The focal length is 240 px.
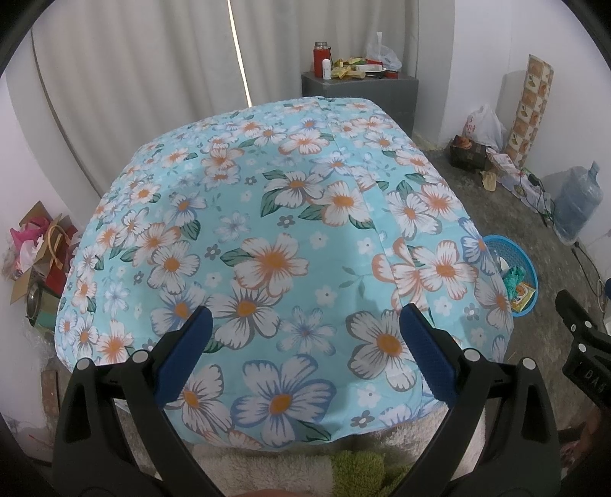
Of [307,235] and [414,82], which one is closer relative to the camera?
[307,235]

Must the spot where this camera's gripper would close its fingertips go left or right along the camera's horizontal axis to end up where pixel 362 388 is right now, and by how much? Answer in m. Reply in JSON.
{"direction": "right", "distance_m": 0.039}

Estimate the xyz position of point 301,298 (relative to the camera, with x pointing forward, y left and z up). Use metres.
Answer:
(0.193, 0.005, -0.045)

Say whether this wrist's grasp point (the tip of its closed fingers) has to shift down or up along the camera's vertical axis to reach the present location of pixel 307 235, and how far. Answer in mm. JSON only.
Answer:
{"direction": "up", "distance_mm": 44}

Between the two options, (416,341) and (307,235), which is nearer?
(416,341)

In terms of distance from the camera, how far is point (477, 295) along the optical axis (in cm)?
17.9

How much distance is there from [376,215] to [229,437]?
0.246 meters

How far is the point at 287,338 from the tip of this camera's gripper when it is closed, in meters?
0.057

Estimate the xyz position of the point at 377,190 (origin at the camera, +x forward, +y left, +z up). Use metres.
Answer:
(0.260, -0.082, 0.062)

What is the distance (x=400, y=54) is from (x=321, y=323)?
1554 millimetres

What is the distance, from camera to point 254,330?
177 millimetres

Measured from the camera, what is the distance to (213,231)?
24.8 centimetres

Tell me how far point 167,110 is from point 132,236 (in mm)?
1021

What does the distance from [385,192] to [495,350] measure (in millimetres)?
218

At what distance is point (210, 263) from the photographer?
221 mm

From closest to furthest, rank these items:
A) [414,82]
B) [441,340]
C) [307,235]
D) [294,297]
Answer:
1. [441,340]
2. [294,297]
3. [307,235]
4. [414,82]

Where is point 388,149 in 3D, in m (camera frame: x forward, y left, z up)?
(0.330, -0.128, 0.148)

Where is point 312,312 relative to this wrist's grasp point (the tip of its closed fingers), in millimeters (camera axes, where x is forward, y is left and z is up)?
(54, -5, -20)

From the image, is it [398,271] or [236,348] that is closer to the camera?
[236,348]

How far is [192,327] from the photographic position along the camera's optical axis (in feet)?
0.280

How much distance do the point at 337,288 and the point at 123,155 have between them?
1.359 metres

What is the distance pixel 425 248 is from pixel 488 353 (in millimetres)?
124

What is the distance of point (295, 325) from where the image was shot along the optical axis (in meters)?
0.179

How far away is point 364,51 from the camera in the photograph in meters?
0.971

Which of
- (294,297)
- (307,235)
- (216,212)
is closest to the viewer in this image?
(294,297)

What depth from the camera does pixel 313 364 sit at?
15.4 centimetres

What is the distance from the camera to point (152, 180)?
0.334 metres
